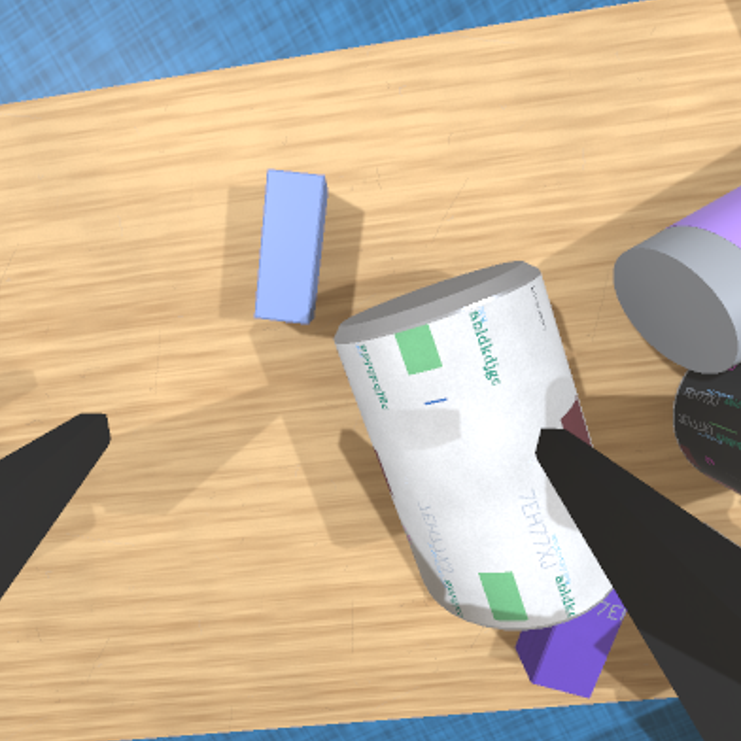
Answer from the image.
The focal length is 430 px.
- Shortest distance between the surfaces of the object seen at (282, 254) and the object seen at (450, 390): 1 cm
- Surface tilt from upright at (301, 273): 89 degrees
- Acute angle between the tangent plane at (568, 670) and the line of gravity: 90 degrees
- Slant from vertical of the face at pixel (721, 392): 0 degrees
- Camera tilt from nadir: 12 degrees
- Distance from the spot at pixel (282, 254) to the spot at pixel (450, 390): 8 cm
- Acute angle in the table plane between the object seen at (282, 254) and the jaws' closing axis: 85 degrees
